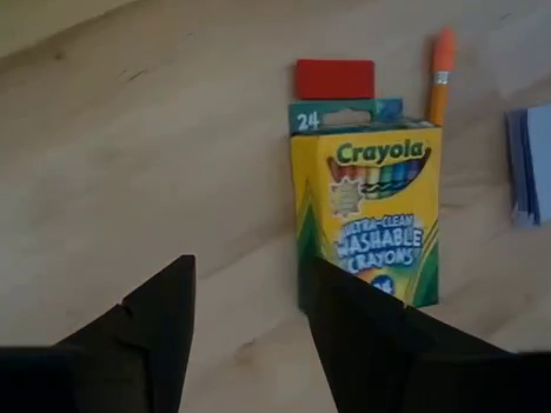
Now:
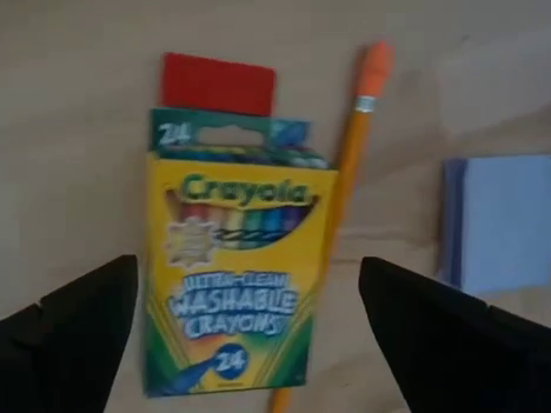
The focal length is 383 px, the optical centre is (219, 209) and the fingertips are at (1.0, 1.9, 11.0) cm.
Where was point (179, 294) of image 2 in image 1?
[341, 239]
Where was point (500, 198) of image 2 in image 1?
out of view
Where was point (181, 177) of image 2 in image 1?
[337, 146]
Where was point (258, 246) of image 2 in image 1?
[391, 194]
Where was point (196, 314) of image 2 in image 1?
[354, 254]
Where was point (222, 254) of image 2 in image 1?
[366, 204]
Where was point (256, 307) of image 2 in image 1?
[395, 244]
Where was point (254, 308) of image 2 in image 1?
[394, 245]
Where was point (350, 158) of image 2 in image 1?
[438, 120]
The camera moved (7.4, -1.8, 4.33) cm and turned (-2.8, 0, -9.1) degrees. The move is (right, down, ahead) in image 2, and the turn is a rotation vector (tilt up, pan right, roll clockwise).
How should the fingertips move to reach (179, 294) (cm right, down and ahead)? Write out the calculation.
In image 1: (341, 239)
Lens distortion: small
With the camera's turn undone = (341, 239) rotated by (2.8, 0, 9.1) degrees = (336, 239)
Shift in x = 336 - 179 = 157 px
Pixels from centre = 336 - 219 = 117 px
Depth = (focal length · move right - pixels from centre · move ahead) / shift = (383 · 7.4 - 117 · 4.33) / 157 = (2834.2 - 506.61) / 157 = 2327.59 / 157 = 14.8 cm
Right of the camera = (x - centre x) · depth / focal length = (179 - 219) · 14.8 / 383 = -1.5 cm
Down from the camera = (y - centre y) · depth / focal length = (294 - 209) · 14.8 / 383 = 3.3 cm
From the fingertips = (right, down, depth) - fingertips = (-1.5, 3.3, 14.8) - (1.0, 1.9, 11.0) = (-2.5, 1.4, 3.8) cm
Between the fingers? no
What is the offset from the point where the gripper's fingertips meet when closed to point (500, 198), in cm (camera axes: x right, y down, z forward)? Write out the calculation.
In image 1: out of view, so can't triangulate
Estimated depth ≈ 19.8 cm
Right of the camera ≈ 14.8 cm
Down from the camera ≈ -0.6 cm
From the fingertips = (right, down, depth) - fingertips = (14.8, -0.6, 19.8) - (1.0, 1.9, 11.0) = (13.8, -2.5, 8.8) cm
Between the fingers? no
